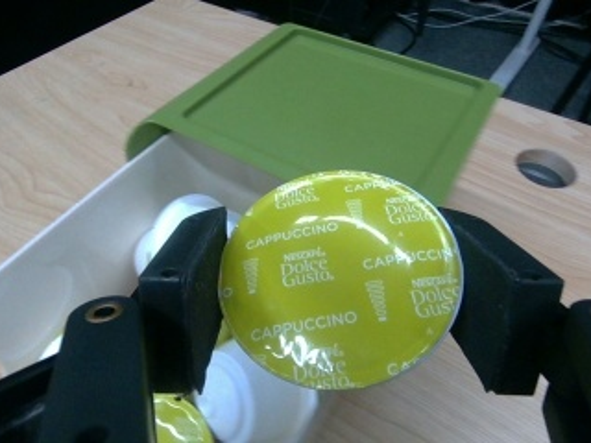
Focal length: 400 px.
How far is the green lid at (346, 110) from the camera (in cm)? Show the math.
Real size ~ 14.1 cm
Opposite edges: (192, 87), (477, 131)
Size in the image = sqrt((477 - 192)**2 + (131 - 87)**2) = 288 px
Distance from the camera = focal length * real size / size in the image = 400 * 14.1 / 288 = 19.6 cm
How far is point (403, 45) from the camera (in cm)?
164.4
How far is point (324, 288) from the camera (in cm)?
8.0
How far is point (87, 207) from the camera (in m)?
0.18
